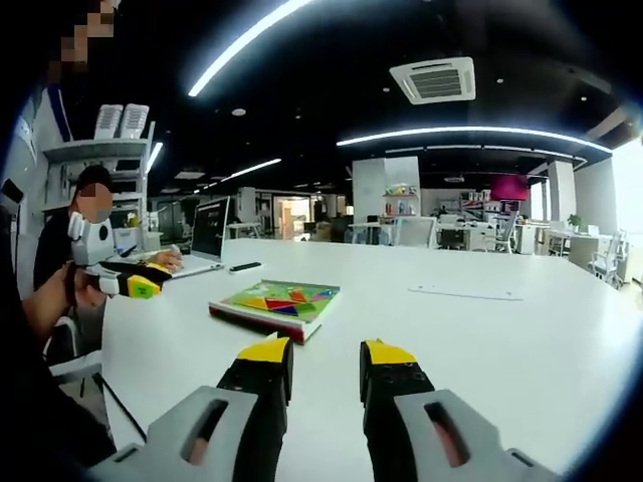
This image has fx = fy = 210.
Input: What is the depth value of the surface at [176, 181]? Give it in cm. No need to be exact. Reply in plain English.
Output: Estimated at 475 centimetres.
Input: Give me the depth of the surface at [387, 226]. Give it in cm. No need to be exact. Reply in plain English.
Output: Its depth is about 349 centimetres.
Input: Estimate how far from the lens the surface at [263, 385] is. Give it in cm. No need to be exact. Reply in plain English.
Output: Roughly 6 centimetres from the viewpoint.
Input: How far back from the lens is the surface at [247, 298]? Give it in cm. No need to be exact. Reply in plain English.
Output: Roughly 39 centimetres.
